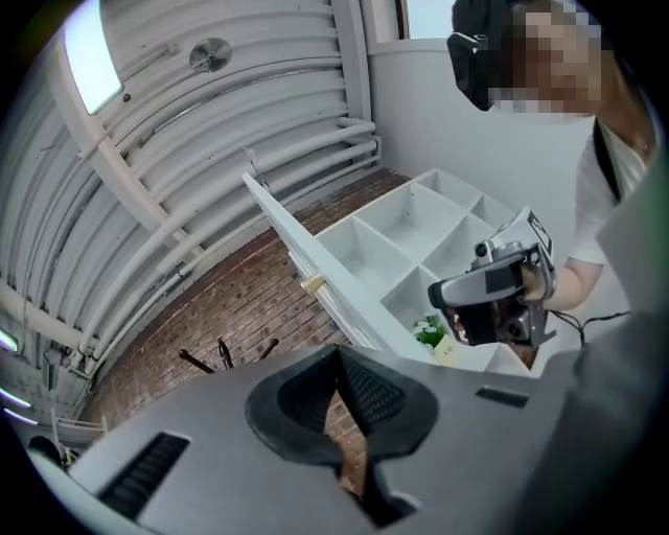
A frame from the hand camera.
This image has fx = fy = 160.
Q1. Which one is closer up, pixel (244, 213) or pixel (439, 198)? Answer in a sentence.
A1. Pixel (439, 198) is the nearer one.

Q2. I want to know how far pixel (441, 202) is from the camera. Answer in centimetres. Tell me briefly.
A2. About 63.3 centimetres.

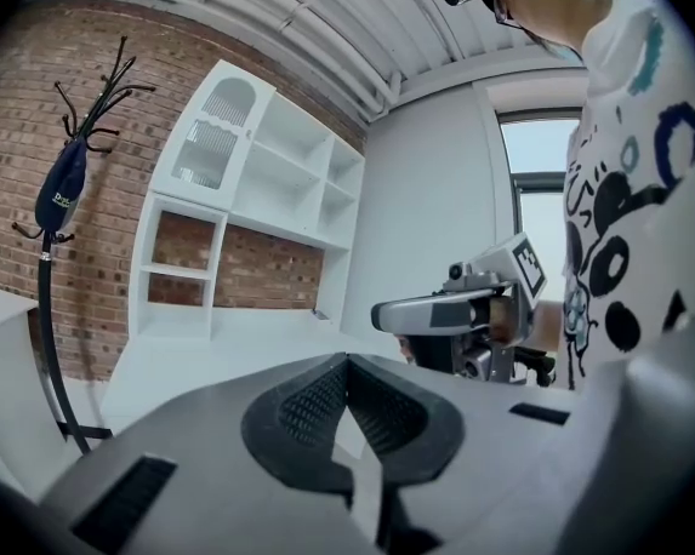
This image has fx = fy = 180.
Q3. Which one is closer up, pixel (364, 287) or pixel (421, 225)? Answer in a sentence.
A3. Pixel (421, 225) is the nearer one.

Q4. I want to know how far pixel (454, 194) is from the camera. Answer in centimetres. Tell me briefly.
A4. About 97.9 centimetres.

